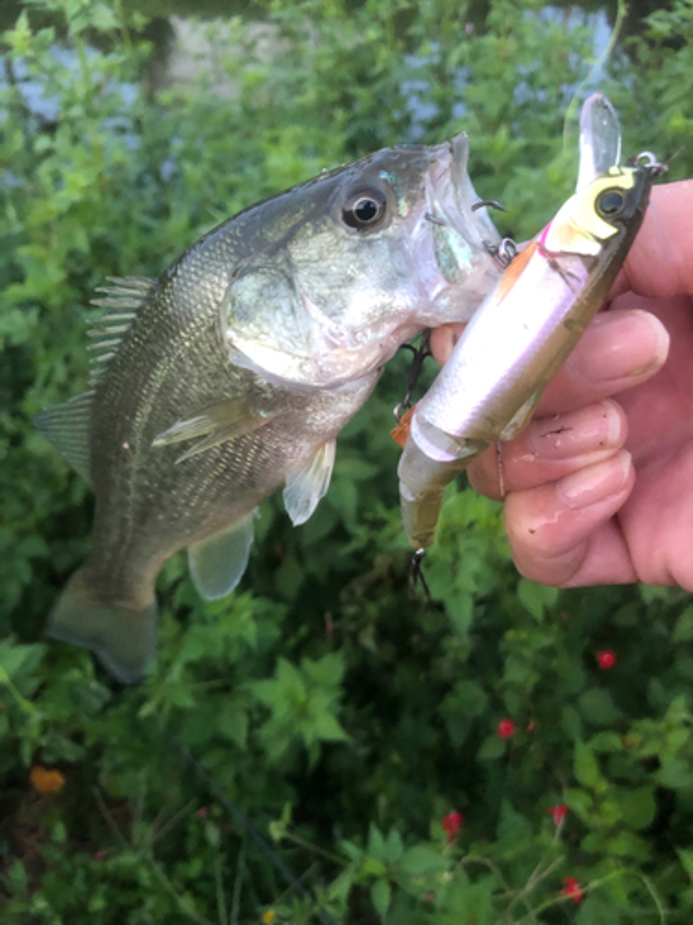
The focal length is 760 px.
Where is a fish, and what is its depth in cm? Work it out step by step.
Pixel: (254, 376)
Edges: (47, 628), (457, 135)
Apparent size = √((457 − 47)² + (628 − 135)²) = 641 px
Real size ≈ 16.5 cm
Distance from the camera = focal length × real size / apparent size = 760 × 16.5 / 641 = 19.6 cm
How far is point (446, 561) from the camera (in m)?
0.24
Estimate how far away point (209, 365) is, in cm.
19.9
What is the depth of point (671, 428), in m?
0.22
